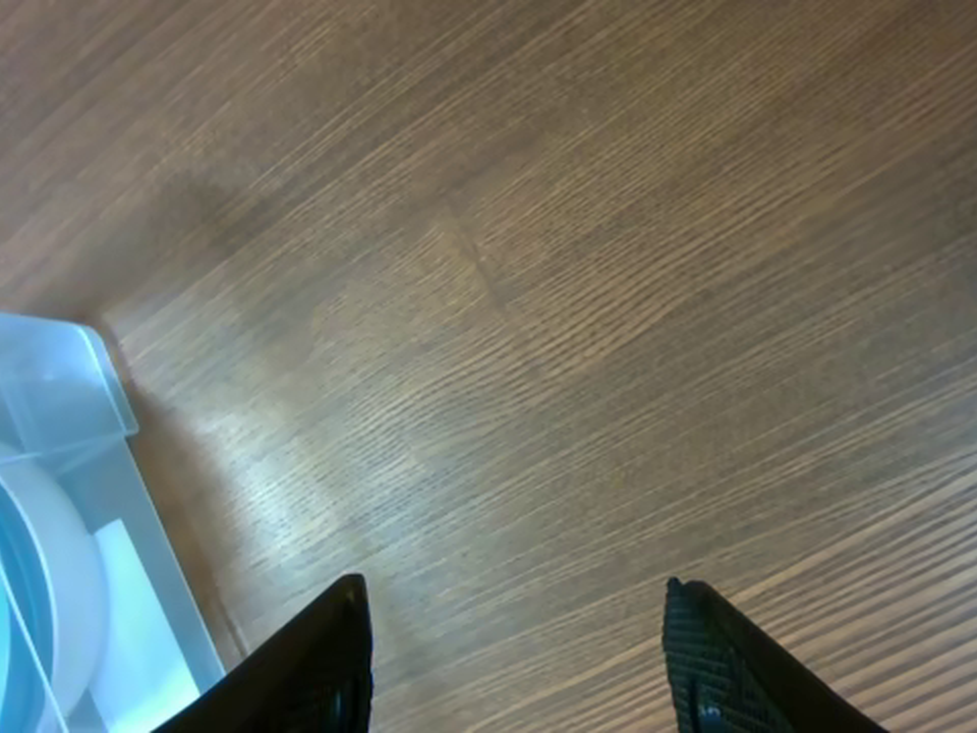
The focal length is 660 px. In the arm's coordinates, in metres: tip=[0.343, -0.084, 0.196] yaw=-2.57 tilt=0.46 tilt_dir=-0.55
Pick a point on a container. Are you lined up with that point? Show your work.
Container: at (49, 640)
Going straight down, the gripper lands at: (633, 434)
Offset right in the image ≈ -0.260 m
Offset up in the image ≈ -0.098 m
Image right, in the arm's axes = (cos(yaw), sin(yaw)) = (cos(-2.57), sin(-2.57)) = (-0.841, -0.541)
Image up, in the arm's axes = (-sin(yaw), cos(yaw)) = (0.541, -0.841)
Move = offset right × image right + offset up × image up = -0.260 × (-0.841, -0.541) + (-0.098) × (0.541, -0.841) = (0.166, 0.223) m
Target = tip + move = (0.343, -0.084) + (0.166, 0.223) = (0.509, 0.139) m
Length of the move = √(0.166² + 0.223²) = 0.278 m
Lined up (within 0.02 m)? 0.278 ≥ 0.02, so no
